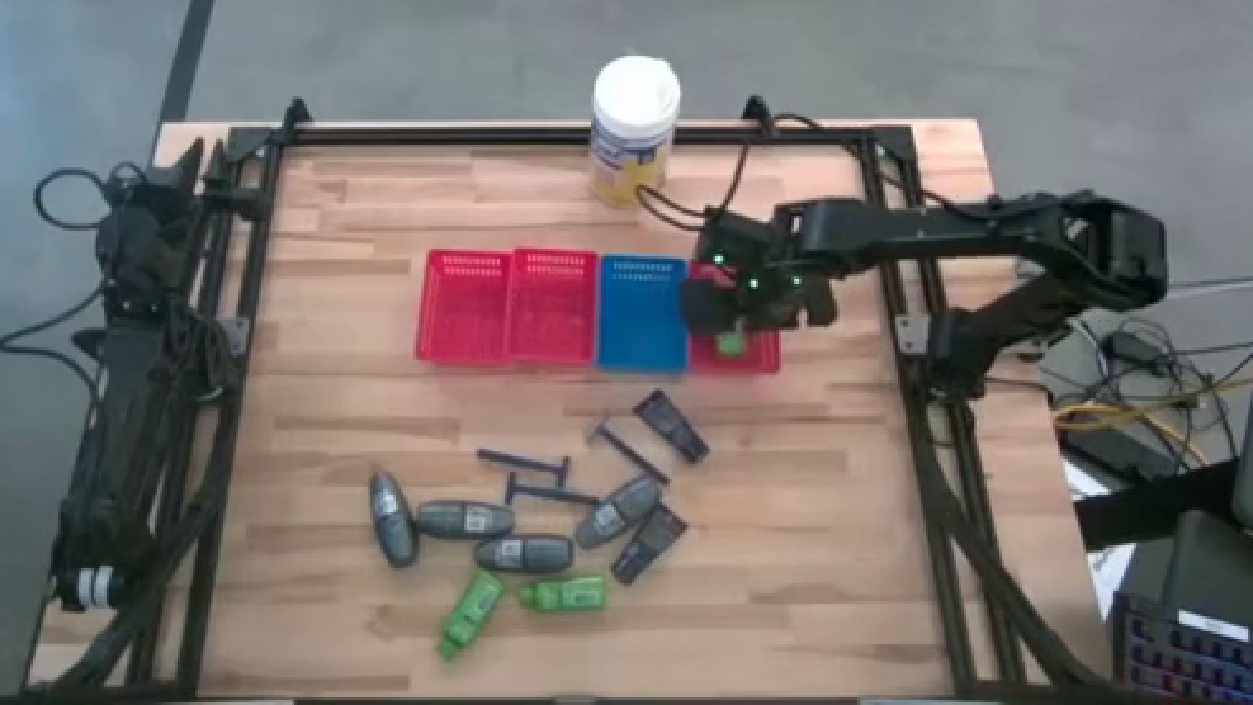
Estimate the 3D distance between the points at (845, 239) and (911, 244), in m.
0.06
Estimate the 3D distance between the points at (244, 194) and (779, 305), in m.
0.62
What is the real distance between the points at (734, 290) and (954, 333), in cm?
24.3
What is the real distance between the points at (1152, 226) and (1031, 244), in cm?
10.6
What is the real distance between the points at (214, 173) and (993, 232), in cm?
82.8
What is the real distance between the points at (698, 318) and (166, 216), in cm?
60.8
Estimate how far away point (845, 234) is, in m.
0.77
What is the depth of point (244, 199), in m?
0.93
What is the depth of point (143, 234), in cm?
82.2
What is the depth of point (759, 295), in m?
0.90
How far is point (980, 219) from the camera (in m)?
0.70
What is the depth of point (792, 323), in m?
0.97
